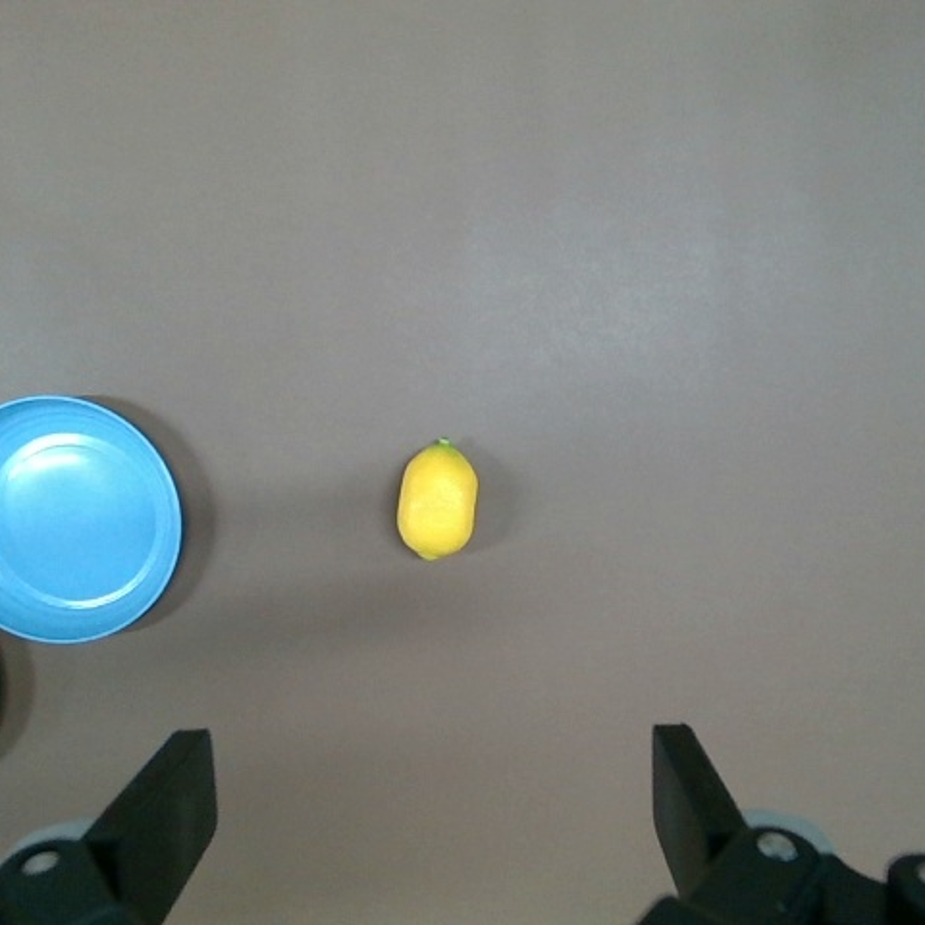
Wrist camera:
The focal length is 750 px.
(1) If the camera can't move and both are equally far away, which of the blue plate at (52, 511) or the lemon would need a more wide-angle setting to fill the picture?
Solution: the blue plate
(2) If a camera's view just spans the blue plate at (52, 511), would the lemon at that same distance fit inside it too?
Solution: yes
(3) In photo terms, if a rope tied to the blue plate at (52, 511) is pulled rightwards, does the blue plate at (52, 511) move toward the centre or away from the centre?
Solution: toward the centre
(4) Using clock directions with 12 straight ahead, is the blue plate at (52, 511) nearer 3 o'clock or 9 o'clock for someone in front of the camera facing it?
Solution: 3 o'clock
